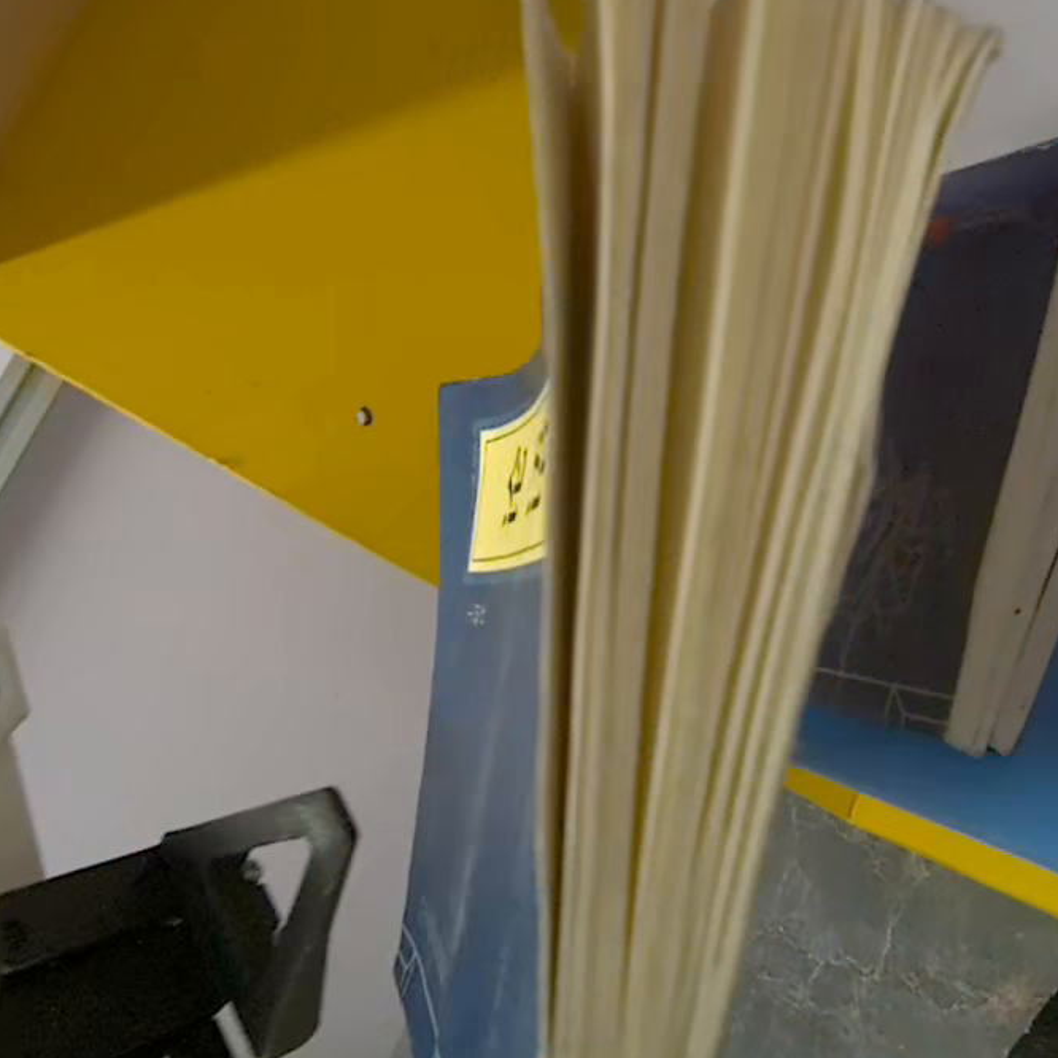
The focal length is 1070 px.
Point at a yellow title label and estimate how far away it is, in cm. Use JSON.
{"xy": [510, 448], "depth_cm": 21.3}
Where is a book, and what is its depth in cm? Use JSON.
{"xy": [1050, 283], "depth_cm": 24.2}
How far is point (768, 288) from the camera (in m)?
0.073
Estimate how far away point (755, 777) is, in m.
0.076
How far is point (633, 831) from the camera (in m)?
0.076
